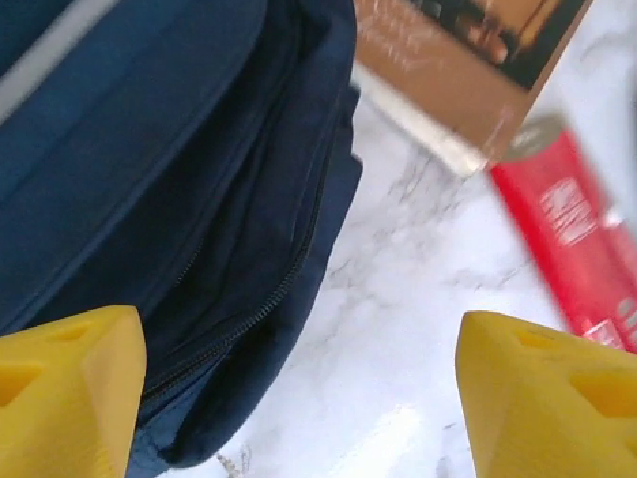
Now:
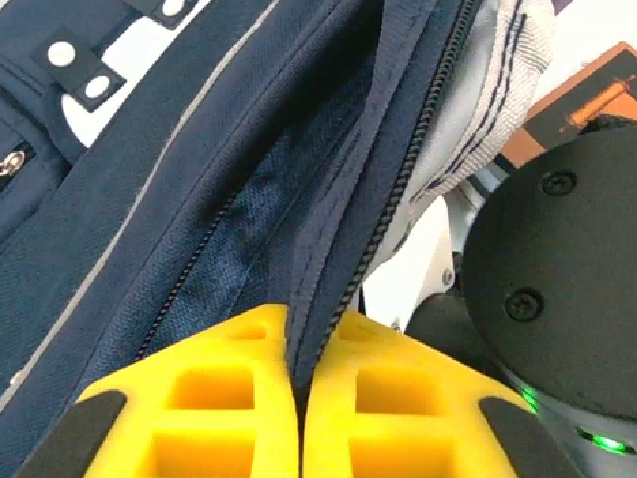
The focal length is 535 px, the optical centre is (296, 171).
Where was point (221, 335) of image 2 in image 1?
on the gripper
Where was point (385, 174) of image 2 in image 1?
moved
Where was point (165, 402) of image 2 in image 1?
on the gripper
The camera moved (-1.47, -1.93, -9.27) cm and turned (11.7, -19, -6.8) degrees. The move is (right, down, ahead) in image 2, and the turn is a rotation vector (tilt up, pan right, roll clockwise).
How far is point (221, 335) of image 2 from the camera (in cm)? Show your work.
Match in image 1: it moves with the camera, so can't triangulate
Depth: about 7.9 cm
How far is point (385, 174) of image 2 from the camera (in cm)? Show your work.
Match in image 1: it moved, so can't triangulate
Depth: about 7.7 cm
